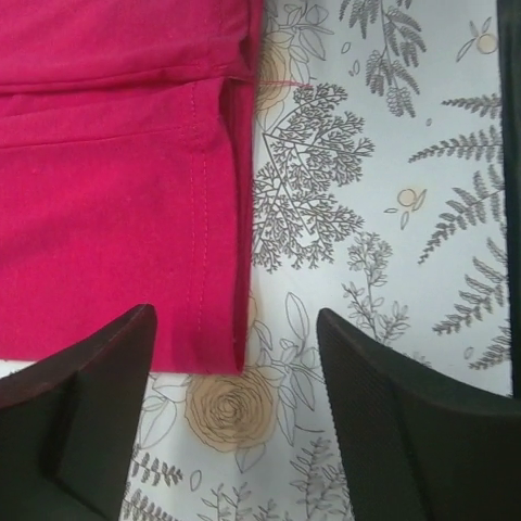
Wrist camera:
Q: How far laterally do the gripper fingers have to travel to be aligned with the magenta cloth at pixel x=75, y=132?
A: left: 74 millimeters
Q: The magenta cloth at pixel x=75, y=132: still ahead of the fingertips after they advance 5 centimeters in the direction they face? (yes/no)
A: yes
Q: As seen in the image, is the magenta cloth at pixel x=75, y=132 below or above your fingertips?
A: above
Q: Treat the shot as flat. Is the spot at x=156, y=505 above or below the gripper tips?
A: below
